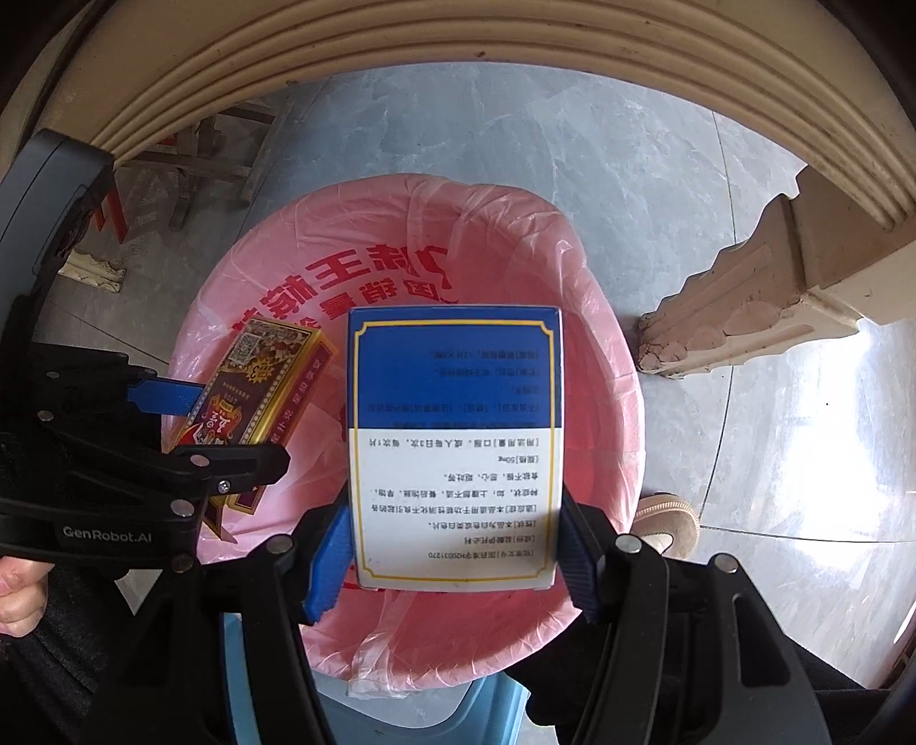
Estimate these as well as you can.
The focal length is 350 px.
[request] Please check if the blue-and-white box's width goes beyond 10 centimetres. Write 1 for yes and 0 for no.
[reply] 0
